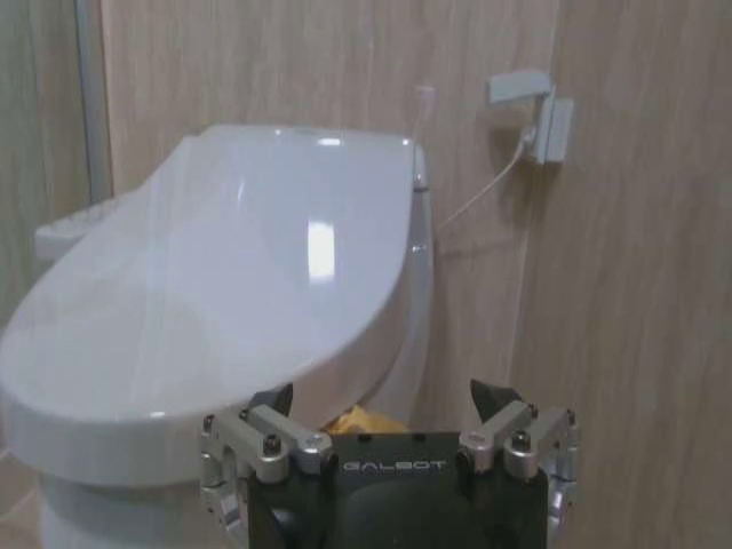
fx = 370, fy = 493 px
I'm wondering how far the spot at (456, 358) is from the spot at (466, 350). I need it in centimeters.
2.5 centimeters
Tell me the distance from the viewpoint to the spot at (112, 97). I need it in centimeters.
84.5 centimeters
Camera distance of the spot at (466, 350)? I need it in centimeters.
84.4 centimeters
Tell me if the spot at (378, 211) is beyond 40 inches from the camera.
no
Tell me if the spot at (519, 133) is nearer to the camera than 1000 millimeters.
yes
